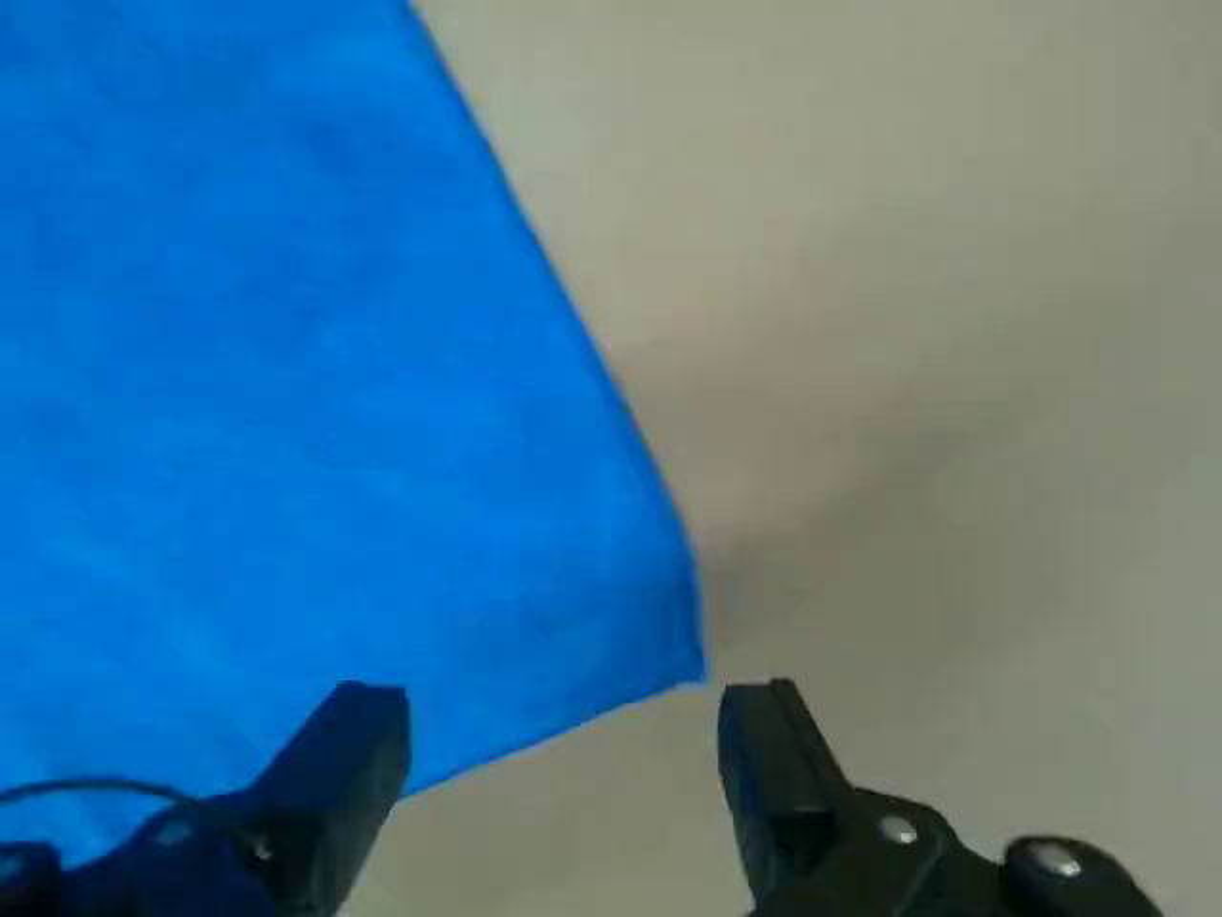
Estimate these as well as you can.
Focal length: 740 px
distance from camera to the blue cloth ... 21.7 centimeters.
